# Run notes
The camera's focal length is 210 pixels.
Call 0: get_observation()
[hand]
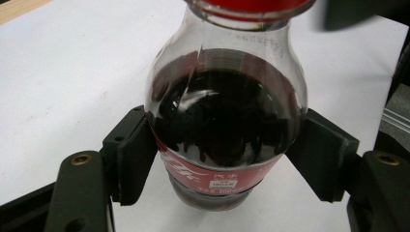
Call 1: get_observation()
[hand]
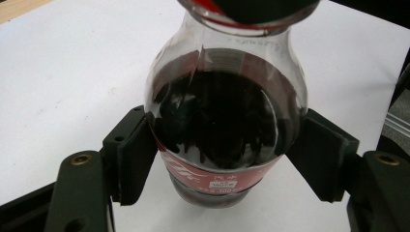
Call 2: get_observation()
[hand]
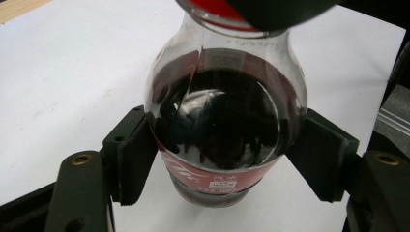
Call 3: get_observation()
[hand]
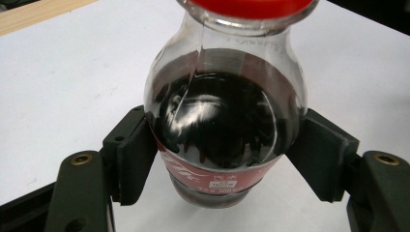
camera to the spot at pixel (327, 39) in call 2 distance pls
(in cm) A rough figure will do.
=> Looking through the camera, the spot at pixel (327, 39) in call 2 is about 32 cm away.
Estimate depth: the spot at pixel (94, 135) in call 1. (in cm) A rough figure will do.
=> From the lens, the spot at pixel (94, 135) in call 1 is about 22 cm away.
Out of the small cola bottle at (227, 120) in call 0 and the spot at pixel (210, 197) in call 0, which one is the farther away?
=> Of the small cola bottle at (227, 120) in call 0 and the spot at pixel (210, 197) in call 0, the one with the larger depth is the spot at pixel (210, 197) in call 0.
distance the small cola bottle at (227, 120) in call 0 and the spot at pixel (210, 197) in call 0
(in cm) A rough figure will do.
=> The actual distance between the small cola bottle at (227, 120) in call 0 and the spot at pixel (210, 197) in call 0 is close to 5 cm.
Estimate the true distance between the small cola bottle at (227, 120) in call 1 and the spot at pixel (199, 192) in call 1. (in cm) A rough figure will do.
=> The real-world distance between the small cola bottle at (227, 120) in call 1 and the spot at pixel (199, 192) in call 1 is approximately 5 cm.
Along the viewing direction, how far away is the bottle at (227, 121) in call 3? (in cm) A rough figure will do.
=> The bottle at (227, 121) in call 3 lies at roughly 6 cm from the camera.
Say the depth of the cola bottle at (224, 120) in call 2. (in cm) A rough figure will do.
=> The camera is separated from the cola bottle at (224, 120) in call 2 by 7 cm.
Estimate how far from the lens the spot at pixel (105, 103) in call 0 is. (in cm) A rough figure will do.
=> Relative to the camera, the spot at pixel (105, 103) in call 0 sits at a depth of 24 cm.
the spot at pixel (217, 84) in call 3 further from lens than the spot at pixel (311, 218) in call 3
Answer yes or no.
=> no
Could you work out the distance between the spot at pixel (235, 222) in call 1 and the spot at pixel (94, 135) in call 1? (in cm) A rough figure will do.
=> The 3D distance between the spot at pixel (235, 222) in call 1 and the spot at pixel (94, 135) in call 1 comes to 16 cm.
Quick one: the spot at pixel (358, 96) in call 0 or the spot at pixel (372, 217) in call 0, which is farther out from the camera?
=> Of the two, the spot at pixel (372, 217) in call 0 and the spot at pixel (358, 96) in call 0, the farther is the spot at pixel (358, 96) in call 0.
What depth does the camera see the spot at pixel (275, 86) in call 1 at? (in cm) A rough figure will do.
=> The estimated depth of the spot at pixel (275, 86) in call 1 from the camera is 7 cm.
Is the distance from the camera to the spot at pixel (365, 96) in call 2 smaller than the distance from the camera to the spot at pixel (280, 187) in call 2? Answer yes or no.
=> no
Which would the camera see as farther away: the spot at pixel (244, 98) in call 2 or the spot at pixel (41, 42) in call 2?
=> Of the spot at pixel (244, 98) in call 2 and the spot at pixel (41, 42) in call 2, the more distant from the viewpoint is the spot at pixel (41, 42) in call 2.
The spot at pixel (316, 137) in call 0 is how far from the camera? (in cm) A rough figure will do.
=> The distance between the lens and the spot at pixel (316, 137) in call 0 is 9 cm.
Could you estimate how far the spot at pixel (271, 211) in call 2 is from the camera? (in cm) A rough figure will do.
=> The spot at pixel (271, 211) in call 2 sits 19 cm from the camera.
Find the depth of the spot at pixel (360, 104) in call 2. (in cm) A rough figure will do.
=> The spot at pixel (360, 104) in call 2 has a depth from the camera of 26 cm.
